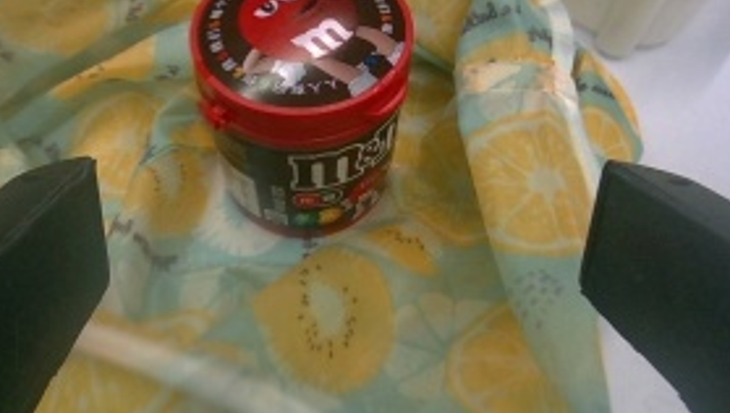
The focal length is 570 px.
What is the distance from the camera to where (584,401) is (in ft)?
0.41

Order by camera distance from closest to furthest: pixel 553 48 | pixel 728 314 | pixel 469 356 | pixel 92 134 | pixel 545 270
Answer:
pixel 728 314 → pixel 545 270 → pixel 469 356 → pixel 553 48 → pixel 92 134

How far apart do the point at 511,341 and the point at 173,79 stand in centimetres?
15.2

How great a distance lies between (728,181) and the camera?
0.777ft

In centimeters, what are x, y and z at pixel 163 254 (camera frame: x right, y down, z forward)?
(-7.1, 1.7, 19.4)

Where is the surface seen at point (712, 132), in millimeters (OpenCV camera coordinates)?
(142, -31, 249)

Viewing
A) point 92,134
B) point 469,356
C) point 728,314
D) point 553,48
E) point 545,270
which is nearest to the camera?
point 728,314

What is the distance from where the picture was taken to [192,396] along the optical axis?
123mm

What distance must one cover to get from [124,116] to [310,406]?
15.7cm

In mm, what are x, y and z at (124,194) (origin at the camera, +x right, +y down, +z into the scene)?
(-81, -4, 183)

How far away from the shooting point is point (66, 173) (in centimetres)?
8.5

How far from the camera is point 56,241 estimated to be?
0.254 ft

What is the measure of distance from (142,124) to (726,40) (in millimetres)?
263

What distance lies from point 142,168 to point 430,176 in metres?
0.11

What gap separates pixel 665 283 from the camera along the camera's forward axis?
0.09m

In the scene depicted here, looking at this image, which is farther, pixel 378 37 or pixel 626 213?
pixel 378 37

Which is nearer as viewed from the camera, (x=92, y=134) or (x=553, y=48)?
(x=553, y=48)

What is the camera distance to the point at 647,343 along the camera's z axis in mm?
89

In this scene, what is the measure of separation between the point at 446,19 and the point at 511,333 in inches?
4.67

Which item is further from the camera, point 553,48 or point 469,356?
point 553,48

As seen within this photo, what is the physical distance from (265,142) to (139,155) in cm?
6.4

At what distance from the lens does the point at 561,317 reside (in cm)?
13.7

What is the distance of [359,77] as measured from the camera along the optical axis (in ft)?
0.50
